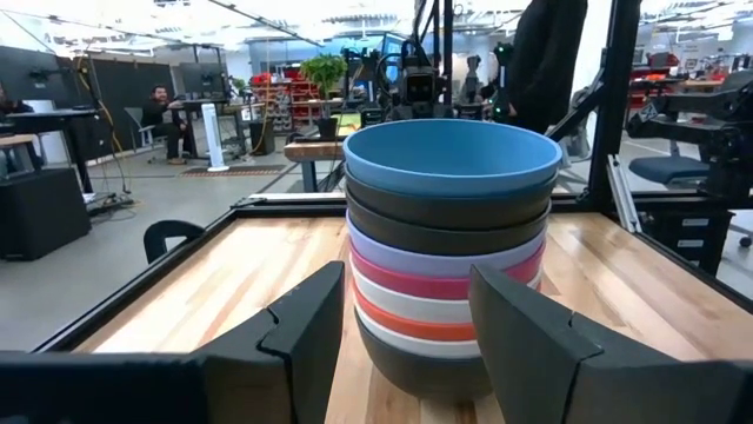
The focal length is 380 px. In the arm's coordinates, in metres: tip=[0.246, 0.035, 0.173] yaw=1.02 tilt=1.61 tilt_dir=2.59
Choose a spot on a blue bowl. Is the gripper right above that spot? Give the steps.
Blue bowl: pixel (453, 158)
Going straight down, the gripper lands: below the image
Offset right in the image ≈ 0.054 m
Offset up in the image ≈ 0.237 m
Image right, in the arm's axes = (cos(yaw), sin(yaw)) = (cos(1.02), sin(1.02)) = (0.523, 0.852)
Image up, in the arm's axes = (-sin(yaw), cos(yaw)) = (-0.852, 0.523)
Move = offset right · image right + offset up · image up = 0.054 · (0.523, 0.852) + 0.237 · (-0.852, 0.523) = (-0.174, 0.170) m
New position = tip + move = (0.246, 0.035) + (-0.174, 0.170) = (0.072, 0.205) m
Length of the move = √((-0.174)² + 0.170²) = 0.243 m
Lined up (within 0.02 m)? 0.243 ≥ 0.02, so no
